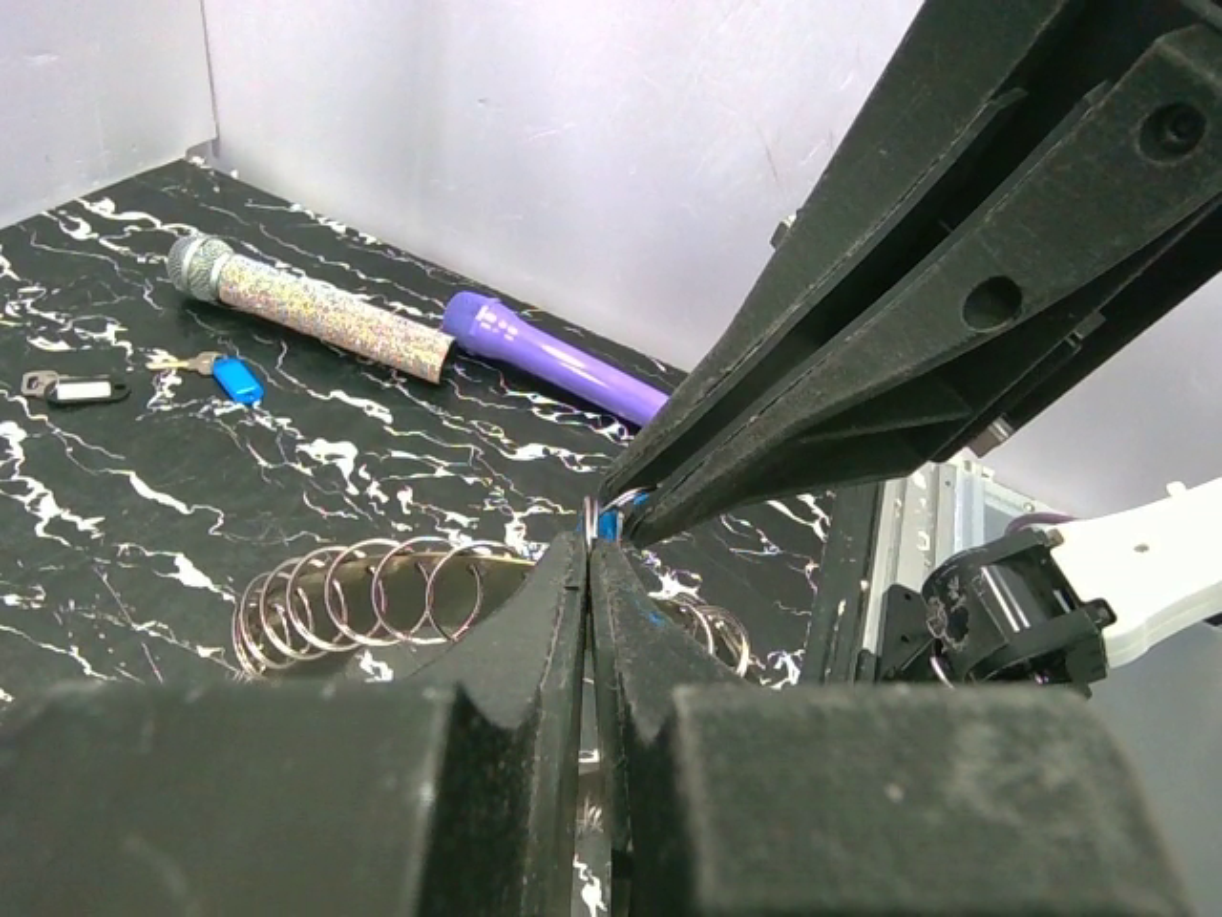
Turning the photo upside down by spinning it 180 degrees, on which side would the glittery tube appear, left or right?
Right.

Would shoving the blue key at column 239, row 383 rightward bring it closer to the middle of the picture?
Yes.

